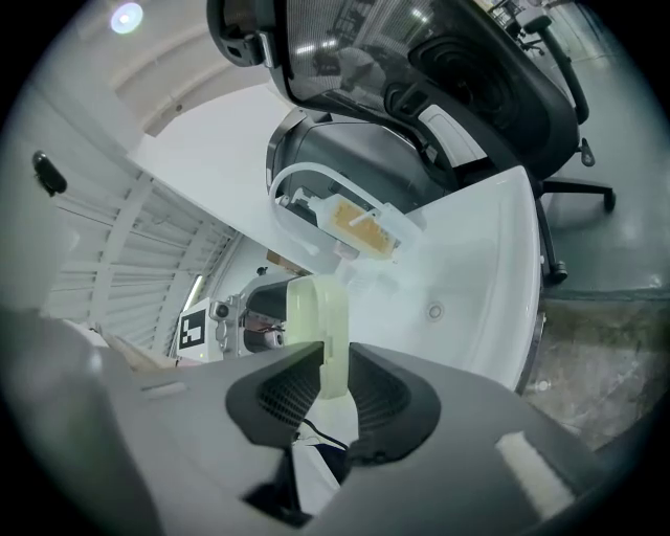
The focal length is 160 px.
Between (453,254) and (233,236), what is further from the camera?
(233,236)

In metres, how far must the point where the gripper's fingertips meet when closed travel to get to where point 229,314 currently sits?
0.17

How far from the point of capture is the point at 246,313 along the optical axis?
207 millimetres

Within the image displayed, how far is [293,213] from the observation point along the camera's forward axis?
0.89 meters

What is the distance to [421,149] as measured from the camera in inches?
15.63

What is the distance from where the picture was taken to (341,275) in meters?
0.68

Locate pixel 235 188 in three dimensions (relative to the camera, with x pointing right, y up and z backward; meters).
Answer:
(-0.602, 0.445, -0.780)

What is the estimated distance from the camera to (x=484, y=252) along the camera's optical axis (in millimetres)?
194

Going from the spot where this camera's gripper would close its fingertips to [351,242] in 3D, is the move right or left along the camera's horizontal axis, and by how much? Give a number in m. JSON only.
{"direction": "right", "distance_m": 0.043}

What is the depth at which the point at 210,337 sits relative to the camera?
0.536 feet

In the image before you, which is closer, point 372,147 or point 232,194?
point 372,147

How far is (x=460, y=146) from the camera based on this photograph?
24.0cm

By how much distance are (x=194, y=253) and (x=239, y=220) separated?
2710mm

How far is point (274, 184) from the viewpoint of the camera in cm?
31.1

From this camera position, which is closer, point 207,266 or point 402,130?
point 402,130

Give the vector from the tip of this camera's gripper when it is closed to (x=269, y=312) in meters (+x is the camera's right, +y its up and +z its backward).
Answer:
(-0.098, -0.021, -0.122)

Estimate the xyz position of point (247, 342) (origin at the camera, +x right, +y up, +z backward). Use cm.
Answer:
(-12.3, -10.6, -18.6)

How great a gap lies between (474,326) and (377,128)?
78.9 cm

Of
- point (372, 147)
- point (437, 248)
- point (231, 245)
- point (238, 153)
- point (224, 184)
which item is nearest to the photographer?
point (437, 248)

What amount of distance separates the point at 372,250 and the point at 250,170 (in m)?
1.10

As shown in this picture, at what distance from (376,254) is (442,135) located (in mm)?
333

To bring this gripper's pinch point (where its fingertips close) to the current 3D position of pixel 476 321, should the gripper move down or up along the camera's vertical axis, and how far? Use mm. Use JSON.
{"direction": "down", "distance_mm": 53}

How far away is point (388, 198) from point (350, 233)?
0.34m

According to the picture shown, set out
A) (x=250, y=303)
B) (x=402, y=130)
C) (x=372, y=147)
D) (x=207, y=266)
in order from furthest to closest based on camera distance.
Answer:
(x=207, y=266), (x=372, y=147), (x=402, y=130), (x=250, y=303)

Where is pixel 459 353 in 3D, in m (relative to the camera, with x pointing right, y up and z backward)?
(0.233, -0.171, -0.237)

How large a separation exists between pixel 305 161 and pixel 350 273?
502mm

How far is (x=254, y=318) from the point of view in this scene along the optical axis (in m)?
0.22
